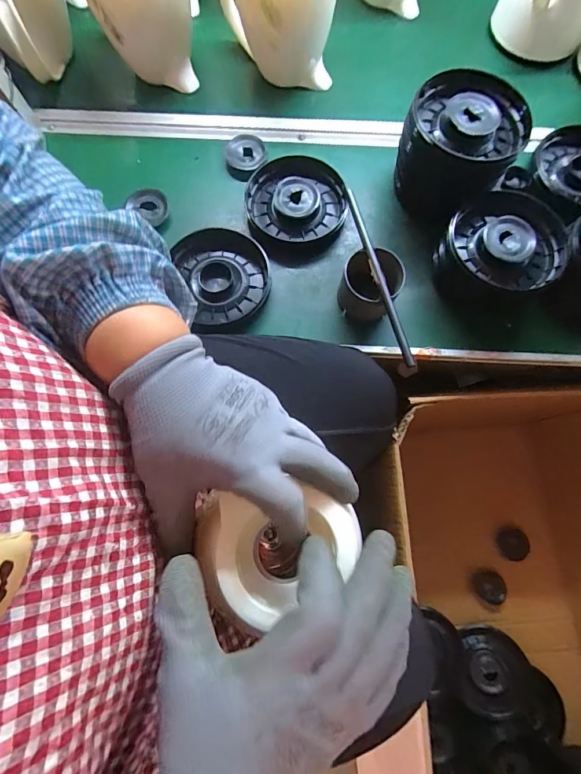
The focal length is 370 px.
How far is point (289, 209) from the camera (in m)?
0.495
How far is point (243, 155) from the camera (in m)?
0.525
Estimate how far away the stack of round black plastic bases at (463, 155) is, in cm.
47.9
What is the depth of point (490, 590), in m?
0.761
